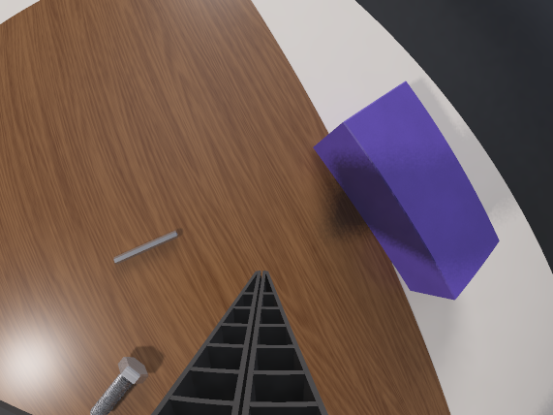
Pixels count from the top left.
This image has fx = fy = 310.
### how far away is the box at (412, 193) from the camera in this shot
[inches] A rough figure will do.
approximately 7 in

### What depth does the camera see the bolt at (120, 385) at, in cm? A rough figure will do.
approximately 17 cm

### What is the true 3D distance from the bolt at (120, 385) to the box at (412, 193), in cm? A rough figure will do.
approximately 23 cm

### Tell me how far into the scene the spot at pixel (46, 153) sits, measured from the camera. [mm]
approximately 188 mm

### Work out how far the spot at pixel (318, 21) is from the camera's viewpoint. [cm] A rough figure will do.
approximately 25 cm

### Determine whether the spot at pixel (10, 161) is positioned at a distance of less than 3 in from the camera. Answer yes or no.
no

